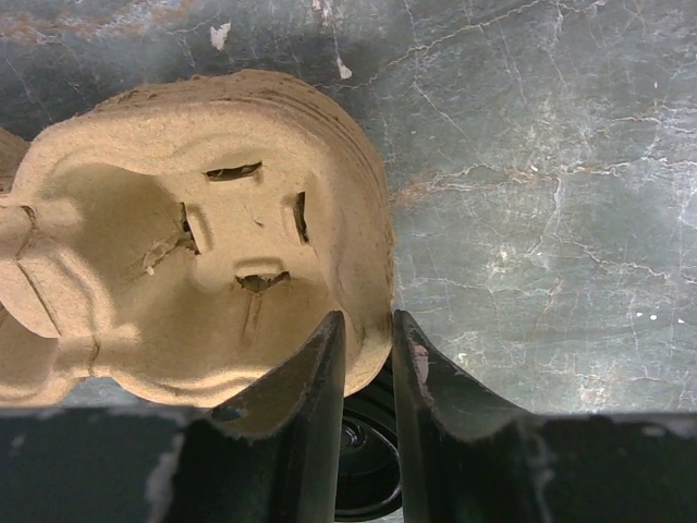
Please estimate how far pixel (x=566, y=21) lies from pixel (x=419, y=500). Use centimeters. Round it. 16 centimeters
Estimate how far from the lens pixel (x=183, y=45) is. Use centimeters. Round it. 18 centimeters
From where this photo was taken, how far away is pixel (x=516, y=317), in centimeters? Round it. 23 centimeters
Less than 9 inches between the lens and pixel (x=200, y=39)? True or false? True
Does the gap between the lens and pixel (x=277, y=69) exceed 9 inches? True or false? False
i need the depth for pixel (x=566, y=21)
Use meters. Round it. 0.16 meters
